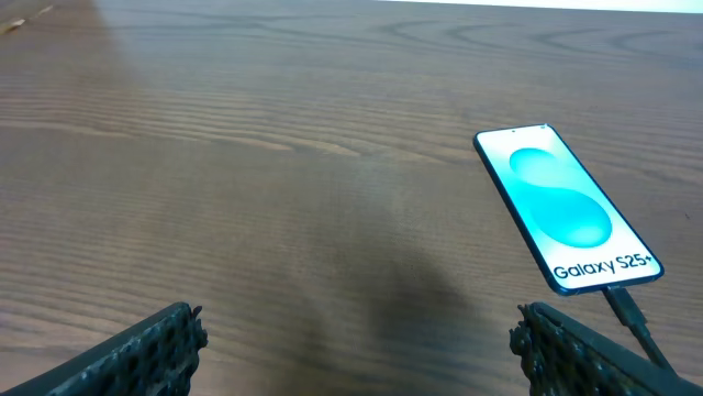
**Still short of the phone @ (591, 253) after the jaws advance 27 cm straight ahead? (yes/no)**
No.

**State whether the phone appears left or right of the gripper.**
The side of the gripper that the phone is on is the right.

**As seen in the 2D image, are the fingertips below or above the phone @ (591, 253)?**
The fingertips appear below the phone @ (591, 253) in the 2D image.

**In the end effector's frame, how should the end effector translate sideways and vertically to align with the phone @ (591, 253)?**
The sideways and vertical offset from the gripper's axis to the phone @ (591, 253) is 16.1 cm to the right and 6.6 cm down.

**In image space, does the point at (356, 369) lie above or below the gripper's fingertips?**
The point at (356, 369) appears below the gripper's fingertips in the image.

